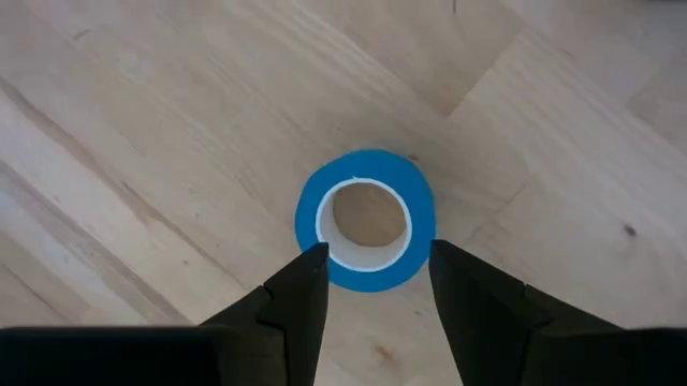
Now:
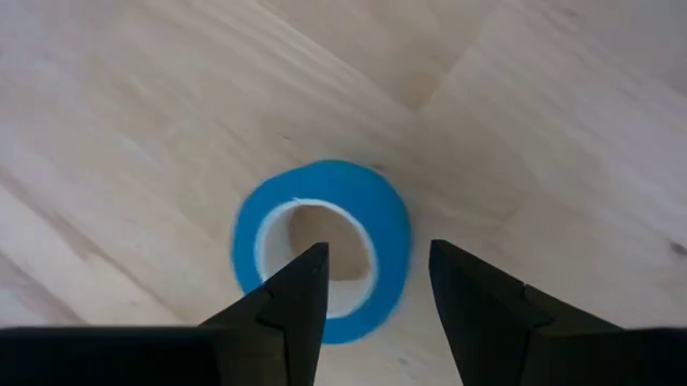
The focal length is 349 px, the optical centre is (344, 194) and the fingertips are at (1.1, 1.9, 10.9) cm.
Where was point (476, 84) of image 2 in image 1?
[492, 98]
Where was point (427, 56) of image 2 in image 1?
[457, 74]
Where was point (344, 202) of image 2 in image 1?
[389, 182]
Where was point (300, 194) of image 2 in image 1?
[356, 174]
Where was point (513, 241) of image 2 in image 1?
[512, 220]
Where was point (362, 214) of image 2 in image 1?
[405, 192]
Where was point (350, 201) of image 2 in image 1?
[393, 181]
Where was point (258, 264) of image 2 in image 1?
[316, 228]
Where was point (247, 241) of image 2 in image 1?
[311, 209]
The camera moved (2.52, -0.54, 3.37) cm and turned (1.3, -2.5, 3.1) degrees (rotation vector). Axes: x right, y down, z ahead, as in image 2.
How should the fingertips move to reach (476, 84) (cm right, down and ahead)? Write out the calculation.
Same point in image 1: (492, 98)
Lens distortion: small
Corrected for the turn = (492, 98) rotated by (-1.3, 2.5, -3.1) degrees = (504, 96)
Shift in x = 504 - 476 = 28 px
Pixels from centre = 504 - 344 = 160 px
Depth = (focal length · move right - pixels from centre · move ahead) / shift = (349 · 2.52 - 160 · 3.37) / 28 = (879.48 - 539.2) / 28 = 340.28 / 28 = 12.2 cm
Right of the camera = (x - centre x) · depth / focal length = (476 - 344) · 12.2 / 349 = 4.6 cm
Down from the camera = (y - centre y) · depth / focal length = (84 - 194) · 12.2 / 349 = -3.8 cm
Offset = (right, down, depth) - fingertips = (4.6, -3.8, 12.2) - (1.1, 1.9, 10.9) = (3.5, -5.7, 1.3) cm
Between the fingers? no
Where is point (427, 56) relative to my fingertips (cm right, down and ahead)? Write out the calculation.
Same point in image 1: (457, 74)
Lens distortion: small
Corrected for the turn = (457, 74) rotated by (-1.3, 2.5, -3.1) degrees = (467, 75)
Shift in x = 467 - 427 = 40 px
Pixels from centre = 467 - 344 = 123 px
Depth = (focal length · move right - pixels from centre · move ahead) / shift = (349 · 2.52 - 123 · 3.37) / 40 = (879.48 - 414.51) / 40 = 464.97 / 40 = 11.6 cm
Right of the camera = (x - centre x) · depth / focal length = (427 - 344) · 11.6 / 349 = 2.8 cm
Down from the camera = (y - centre y) · depth / focal length = (56 - 194) · 11.6 / 349 = -4.6 cm
Offset = (right, down, depth) - fingertips = (2.8, -4.6, 11.6) - (1.1, 1.9, 10.9) = (1.7, -6.5, 0.7) cm
Between the fingers? no
